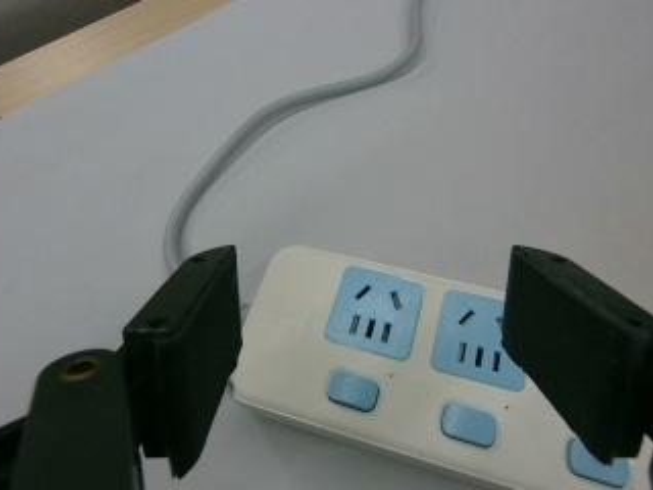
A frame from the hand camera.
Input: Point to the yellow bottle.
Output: I can't find the yellow bottle in this picture.
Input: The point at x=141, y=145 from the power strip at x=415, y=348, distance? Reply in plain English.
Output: Straight line: 21.1cm.
